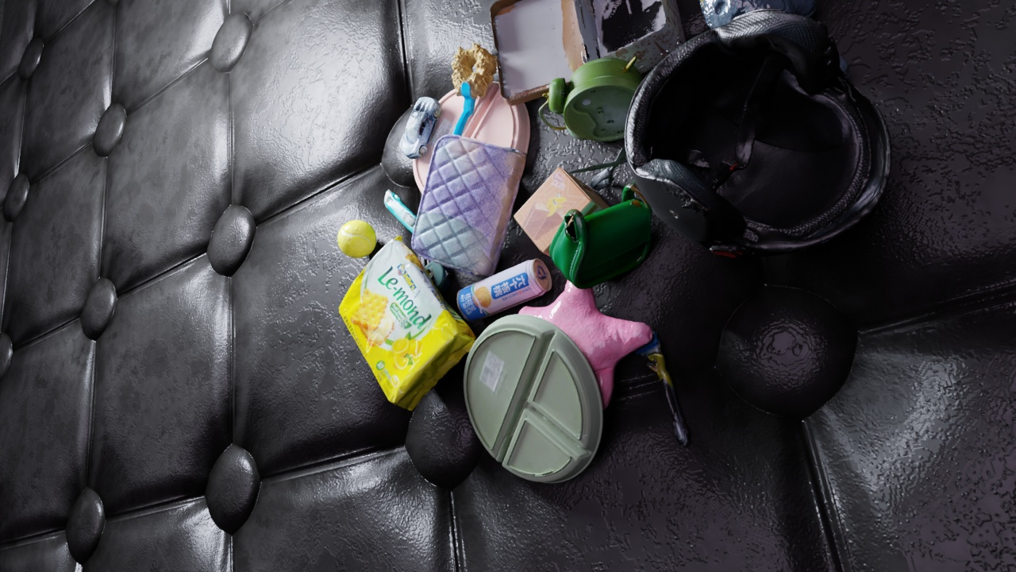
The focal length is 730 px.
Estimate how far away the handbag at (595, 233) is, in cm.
92.9
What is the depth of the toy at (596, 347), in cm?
96.1
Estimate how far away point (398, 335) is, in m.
1.071
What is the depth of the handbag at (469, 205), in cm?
108.4
